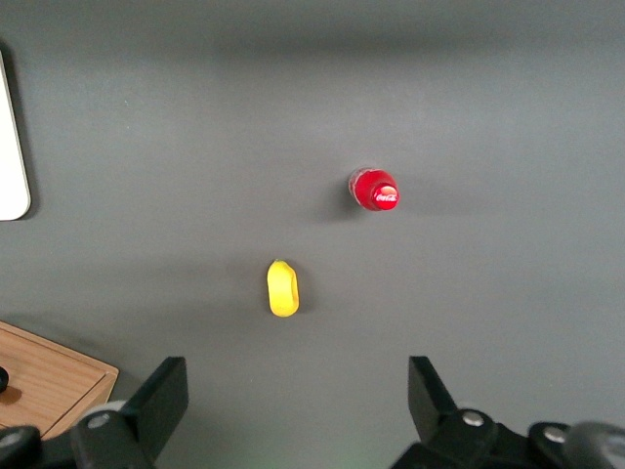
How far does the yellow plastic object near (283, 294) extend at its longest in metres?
Around 0.083 metres long.
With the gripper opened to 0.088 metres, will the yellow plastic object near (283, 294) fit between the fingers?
yes
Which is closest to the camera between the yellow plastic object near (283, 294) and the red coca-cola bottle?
Should be the red coca-cola bottle.
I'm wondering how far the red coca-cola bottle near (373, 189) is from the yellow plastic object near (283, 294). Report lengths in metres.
I'd say 0.205 metres.
